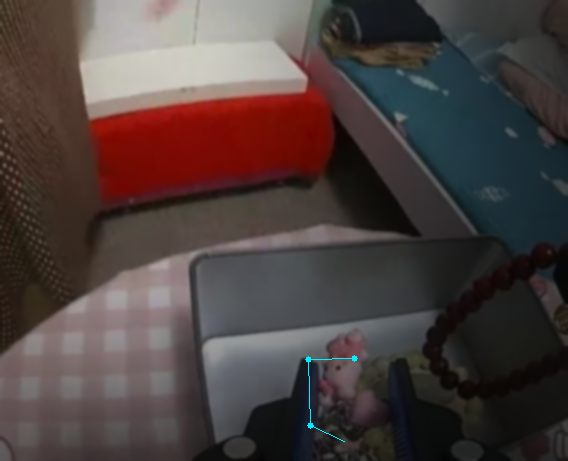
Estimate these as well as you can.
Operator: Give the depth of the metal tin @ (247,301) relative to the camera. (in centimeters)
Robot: 18.1 cm
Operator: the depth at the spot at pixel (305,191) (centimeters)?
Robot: 139.2 cm
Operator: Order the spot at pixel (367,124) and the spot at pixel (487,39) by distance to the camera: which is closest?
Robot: the spot at pixel (367,124)
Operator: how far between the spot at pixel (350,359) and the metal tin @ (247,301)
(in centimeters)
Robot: 7.0 cm
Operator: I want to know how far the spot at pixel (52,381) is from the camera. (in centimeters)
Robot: 17.7 cm
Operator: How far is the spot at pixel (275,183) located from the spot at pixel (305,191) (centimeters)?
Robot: 10.5 cm
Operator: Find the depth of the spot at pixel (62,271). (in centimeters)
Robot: 63.6 cm
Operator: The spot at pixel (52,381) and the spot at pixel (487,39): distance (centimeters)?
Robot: 180.1 cm
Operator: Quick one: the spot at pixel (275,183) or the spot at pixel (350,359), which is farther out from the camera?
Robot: the spot at pixel (275,183)
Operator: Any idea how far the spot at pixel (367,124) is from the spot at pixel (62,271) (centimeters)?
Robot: 82.6 cm
